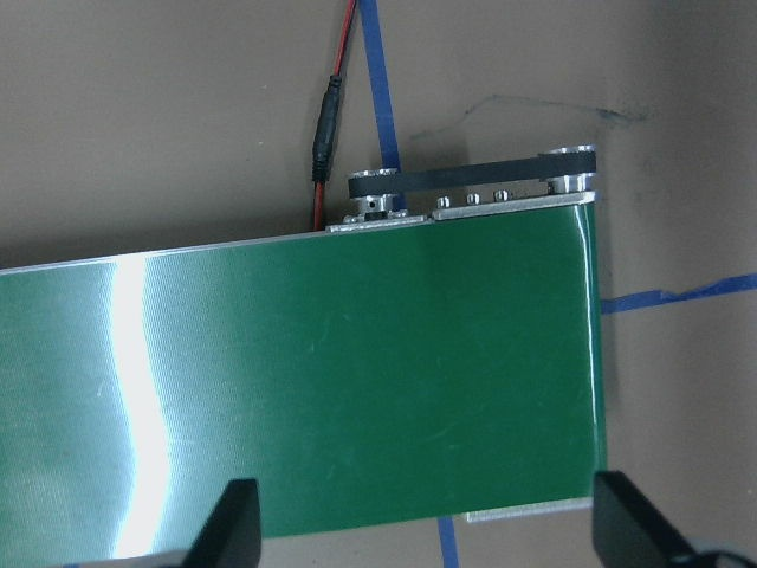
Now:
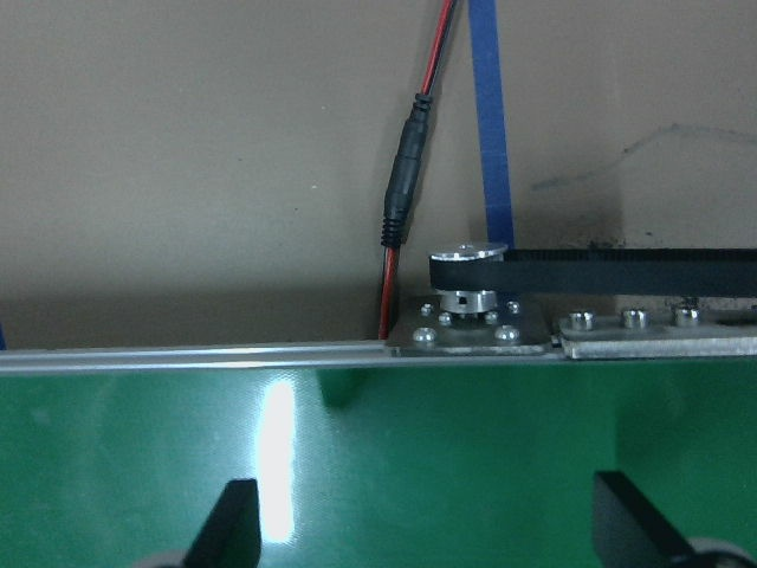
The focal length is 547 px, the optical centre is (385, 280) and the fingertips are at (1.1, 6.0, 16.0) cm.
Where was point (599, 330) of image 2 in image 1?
[453, 206]
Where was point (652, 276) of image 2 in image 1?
[481, 172]
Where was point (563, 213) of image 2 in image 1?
[431, 154]
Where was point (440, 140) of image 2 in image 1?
[347, 108]
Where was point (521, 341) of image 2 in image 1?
[409, 215]
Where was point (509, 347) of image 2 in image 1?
[402, 218]
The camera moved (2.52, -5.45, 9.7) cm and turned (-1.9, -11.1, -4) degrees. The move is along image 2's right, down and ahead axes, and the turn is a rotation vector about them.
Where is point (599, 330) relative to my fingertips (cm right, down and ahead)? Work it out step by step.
Match in image 1: (453, 206)
Lens distortion: small
Corrected for the turn = (453, 206) rotated by (1.9, 11.1, 4) degrees = (571, 193)
Parallax in y = 193 - 330 = -137 px
Pixels from centre = 193 - 280 = -87 px
Depth = (focal length × move down - pixels from centre × move ahead) / parallax = (547 × (-5.45) - (-87) × 9.7) / (-137) = (-2981.15 - (-843.9)) / (-137) = -2137.25 / (-137) = 15.6 cm
Right of the camera = (x - centre x) × depth / focal length = (599 - 385) × 15.6 / 547 = 6.1 cm
Down from the camera = (y - centre y) × depth / focal length = (330 - 280) × 15.6 / 547 = 1.4 cm
Offset = (right, down, depth) - fingertips = (6.1, 1.4, 15.6) - (1.1, 6.0, 16.0) = (5.0, -4.6, -0.4) cm
Between the fingers? no
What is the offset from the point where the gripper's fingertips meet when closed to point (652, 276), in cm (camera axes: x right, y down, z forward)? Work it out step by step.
Match in image 1: (481, 172)
Lens distortion: small
Corrected for the turn = (481, 172) rotated by (1.9, 11.1, 4) degrees = (605, 158)
Parallax in y = 158 - 276 = -118 px
Pixels from centre = 158 - 280 = -122 px
Depth = (focal length × move down - pixels from centre × move ahead) / parallax = (547 × (-5.45) - (-122) × 9.7) / (-118) = (-2981.15 - (-1183.4)) / (-118) = -1797.75 / (-118) = 15.2 cm
Right of the camera = (x - centre x) × depth / focal length = (652 - 385) × 15.2 / 547 = 7.4 cm
Down from the camera = (y - centre y) × depth / focal length = (276 - 280) × 15.2 / 547 = -0.1 cm
Offset = (right, down, depth) - fingertips = (7.4, -0.1, 15.2) - (1.1, 6.0, 16.0) = (6.3, -6.1, -0.8) cm
Between the fingers? no
